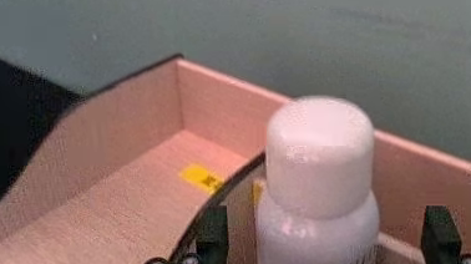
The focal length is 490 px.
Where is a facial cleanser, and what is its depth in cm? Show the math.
Pixel: (317, 222)
Edge pixels: (254, 214), (378, 208)
Apparent size = √((378 − 254)² + (214 − 208)²) = 124 px
True size ≈ 4.3 cm
Depth = focal length × true size ÷ apparent size = 490 × 4.3 ÷ 124 = 17.0 cm
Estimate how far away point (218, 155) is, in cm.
31.8
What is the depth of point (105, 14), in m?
0.477
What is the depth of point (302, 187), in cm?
15.1
